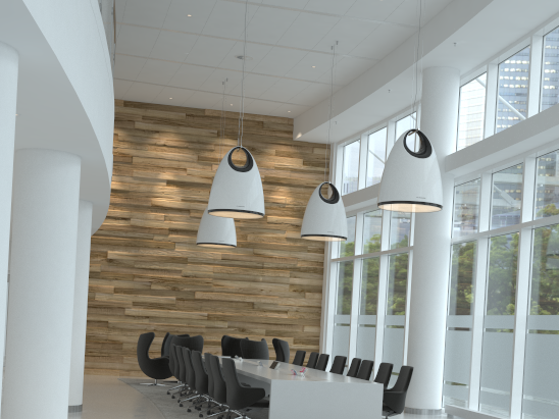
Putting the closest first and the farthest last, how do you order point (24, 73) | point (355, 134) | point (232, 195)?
point (24, 73)
point (232, 195)
point (355, 134)

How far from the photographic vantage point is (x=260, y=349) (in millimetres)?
18338

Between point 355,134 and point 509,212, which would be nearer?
point 509,212

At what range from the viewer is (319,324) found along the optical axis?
75.4 feet

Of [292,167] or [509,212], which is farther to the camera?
[292,167]

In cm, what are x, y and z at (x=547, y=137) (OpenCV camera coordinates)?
(377, -101, 1290)

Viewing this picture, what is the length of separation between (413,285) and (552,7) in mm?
5253

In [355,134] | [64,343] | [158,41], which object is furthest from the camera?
[355,134]

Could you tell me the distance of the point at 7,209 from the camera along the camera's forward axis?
234 inches

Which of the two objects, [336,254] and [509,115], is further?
[336,254]

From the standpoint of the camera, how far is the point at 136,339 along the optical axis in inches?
868

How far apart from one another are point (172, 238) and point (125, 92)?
3.59 meters

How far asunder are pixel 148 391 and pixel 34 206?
337 inches

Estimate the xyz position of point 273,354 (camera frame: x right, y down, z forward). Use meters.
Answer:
(-0.15, 3.65, 22.65)

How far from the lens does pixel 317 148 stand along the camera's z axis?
2348 centimetres

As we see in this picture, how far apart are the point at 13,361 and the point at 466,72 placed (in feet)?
33.9

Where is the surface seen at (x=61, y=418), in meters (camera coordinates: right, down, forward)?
(-2.29, 2.19, 9.37)

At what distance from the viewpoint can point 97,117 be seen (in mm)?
8749

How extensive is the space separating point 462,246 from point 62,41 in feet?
36.8

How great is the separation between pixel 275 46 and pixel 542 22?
5514 mm

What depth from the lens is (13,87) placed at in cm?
605

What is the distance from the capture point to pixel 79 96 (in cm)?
728

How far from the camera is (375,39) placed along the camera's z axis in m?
16.9
